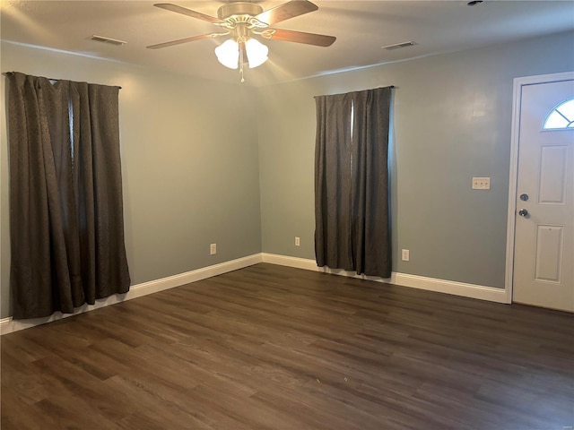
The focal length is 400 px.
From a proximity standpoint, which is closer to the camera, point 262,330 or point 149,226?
point 262,330

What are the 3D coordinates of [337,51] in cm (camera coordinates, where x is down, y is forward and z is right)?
(-155, 378, 48)

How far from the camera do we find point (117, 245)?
3992 mm

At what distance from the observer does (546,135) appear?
3.57m

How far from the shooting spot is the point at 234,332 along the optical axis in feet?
11.0

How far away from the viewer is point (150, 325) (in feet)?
11.6

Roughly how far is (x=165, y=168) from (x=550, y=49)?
12.7 feet

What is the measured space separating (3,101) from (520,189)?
457cm

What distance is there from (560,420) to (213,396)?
1.91 metres

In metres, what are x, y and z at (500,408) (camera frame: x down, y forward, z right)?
(1.08, 2.23, 1.19)

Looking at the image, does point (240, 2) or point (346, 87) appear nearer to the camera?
point (240, 2)

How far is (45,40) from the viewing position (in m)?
3.26

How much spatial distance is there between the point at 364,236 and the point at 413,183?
2.65 ft

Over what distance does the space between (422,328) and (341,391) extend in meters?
1.23

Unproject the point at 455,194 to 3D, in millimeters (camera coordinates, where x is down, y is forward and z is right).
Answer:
(-206, 4086, 1717)

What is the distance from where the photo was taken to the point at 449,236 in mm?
4156

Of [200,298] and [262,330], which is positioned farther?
[200,298]

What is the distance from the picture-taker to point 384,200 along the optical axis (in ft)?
14.5

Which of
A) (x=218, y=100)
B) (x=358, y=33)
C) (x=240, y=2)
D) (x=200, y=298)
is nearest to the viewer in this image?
(x=240, y=2)

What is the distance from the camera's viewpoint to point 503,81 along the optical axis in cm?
372

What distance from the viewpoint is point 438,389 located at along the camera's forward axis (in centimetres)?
244

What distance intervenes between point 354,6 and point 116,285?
10.9 ft

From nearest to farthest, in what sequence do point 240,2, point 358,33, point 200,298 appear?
1. point 240,2
2. point 358,33
3. point 200,298
